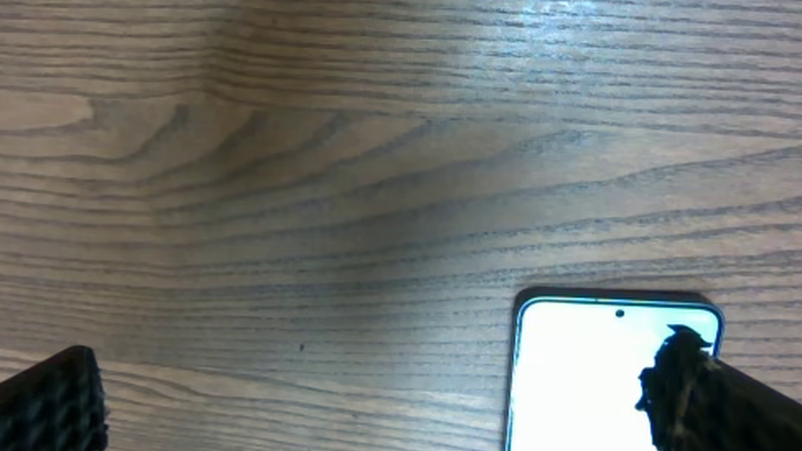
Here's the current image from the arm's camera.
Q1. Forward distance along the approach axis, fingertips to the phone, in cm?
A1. 9.4 cm.

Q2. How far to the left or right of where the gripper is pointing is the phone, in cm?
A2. 9.1 cm to the right.

